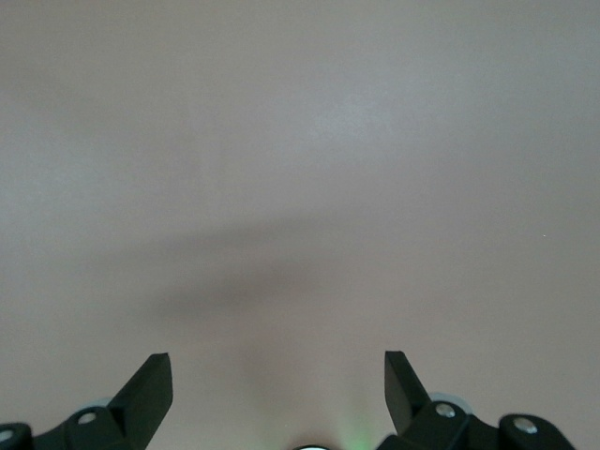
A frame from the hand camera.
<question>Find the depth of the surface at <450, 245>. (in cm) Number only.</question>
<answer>66.5</answer>
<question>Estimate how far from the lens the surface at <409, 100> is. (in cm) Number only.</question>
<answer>62.5</answer>
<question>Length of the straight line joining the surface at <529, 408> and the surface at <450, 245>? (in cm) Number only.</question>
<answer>37.5</answer>
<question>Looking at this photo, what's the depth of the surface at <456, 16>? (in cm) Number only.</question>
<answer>60.0</answer>
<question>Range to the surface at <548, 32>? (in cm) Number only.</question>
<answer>60.0</answer>
